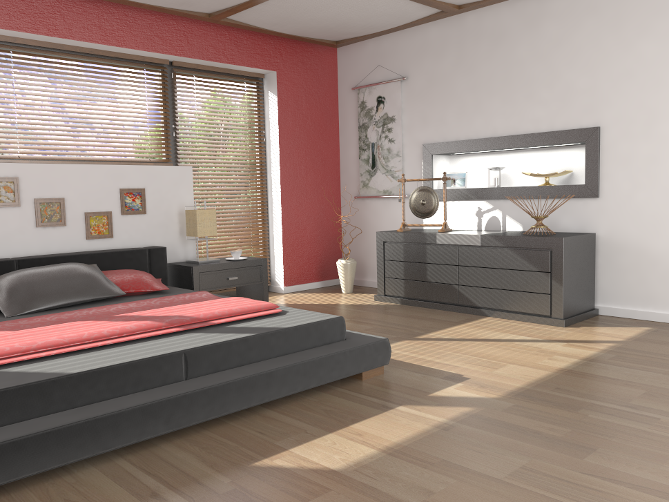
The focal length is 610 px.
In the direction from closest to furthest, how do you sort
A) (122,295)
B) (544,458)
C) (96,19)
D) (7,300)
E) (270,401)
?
(544,458)
(270,401)
(7,300)
(122,295)
(96,19)

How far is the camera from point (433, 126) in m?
5.47

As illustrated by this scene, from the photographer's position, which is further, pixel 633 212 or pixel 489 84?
pixel 489 84

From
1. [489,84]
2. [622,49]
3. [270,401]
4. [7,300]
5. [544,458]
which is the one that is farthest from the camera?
[489,84]

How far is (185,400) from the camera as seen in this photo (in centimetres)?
234

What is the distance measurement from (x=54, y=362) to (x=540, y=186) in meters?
3.71

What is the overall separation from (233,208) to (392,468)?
3970mm

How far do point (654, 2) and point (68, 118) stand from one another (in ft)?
14.0

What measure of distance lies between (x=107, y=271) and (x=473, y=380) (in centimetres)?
250

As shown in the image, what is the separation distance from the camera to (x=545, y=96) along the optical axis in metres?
4.69

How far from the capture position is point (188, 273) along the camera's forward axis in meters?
4.67

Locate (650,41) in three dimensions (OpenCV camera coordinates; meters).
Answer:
(2.13, -1.42, 4.12)

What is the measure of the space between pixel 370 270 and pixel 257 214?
1267mm

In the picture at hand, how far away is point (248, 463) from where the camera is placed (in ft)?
6.98

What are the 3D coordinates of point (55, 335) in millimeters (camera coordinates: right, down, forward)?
(-1177, 358, 2587)

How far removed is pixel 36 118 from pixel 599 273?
428cm

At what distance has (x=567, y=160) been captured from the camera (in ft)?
16.0

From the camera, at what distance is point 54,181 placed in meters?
4.32

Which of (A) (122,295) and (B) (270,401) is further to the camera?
(A) (122,295)

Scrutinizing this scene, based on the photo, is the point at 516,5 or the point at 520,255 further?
the point at 516,5

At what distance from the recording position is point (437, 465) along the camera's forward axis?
2.08m

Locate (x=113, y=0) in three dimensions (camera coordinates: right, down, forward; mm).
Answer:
(-1585, -1798, 4411)

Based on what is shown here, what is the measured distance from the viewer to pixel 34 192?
4234 millimetres
